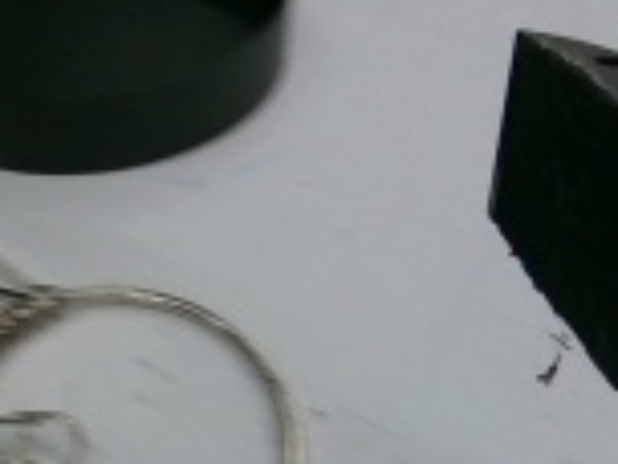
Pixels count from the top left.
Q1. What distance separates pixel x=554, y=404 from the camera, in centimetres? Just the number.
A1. 22.4

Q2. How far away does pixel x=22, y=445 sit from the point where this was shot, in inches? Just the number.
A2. 7.9

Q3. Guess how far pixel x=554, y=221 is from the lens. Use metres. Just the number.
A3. 0.107

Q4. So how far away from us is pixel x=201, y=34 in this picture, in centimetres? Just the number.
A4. 33.6

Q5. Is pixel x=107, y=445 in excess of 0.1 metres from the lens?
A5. yep

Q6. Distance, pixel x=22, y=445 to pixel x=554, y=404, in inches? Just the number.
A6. 4.9

